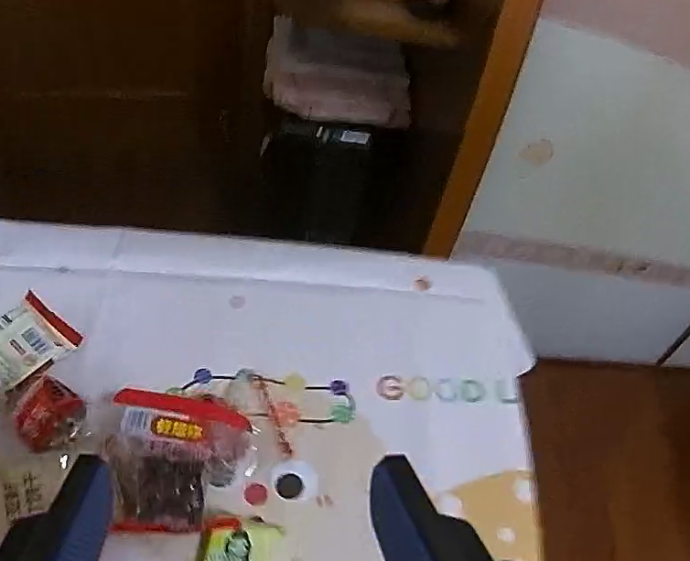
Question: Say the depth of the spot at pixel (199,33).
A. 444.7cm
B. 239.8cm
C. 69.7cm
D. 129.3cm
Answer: D. 129.3cm

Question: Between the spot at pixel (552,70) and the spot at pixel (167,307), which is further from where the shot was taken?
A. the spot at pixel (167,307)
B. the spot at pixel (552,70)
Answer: B. the spot at pixel (552,70)

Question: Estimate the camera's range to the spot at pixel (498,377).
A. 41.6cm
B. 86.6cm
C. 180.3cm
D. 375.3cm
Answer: A. 41.6cm

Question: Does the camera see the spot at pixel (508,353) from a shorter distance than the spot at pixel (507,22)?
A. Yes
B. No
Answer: A. Yes

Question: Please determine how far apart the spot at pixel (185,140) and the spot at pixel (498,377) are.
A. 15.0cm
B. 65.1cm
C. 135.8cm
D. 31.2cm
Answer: C. 135.8cm

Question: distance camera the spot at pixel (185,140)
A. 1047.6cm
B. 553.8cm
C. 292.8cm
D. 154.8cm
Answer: D. 154.8cm

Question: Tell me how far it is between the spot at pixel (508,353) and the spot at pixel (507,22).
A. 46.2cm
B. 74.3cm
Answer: A. 46.2cm

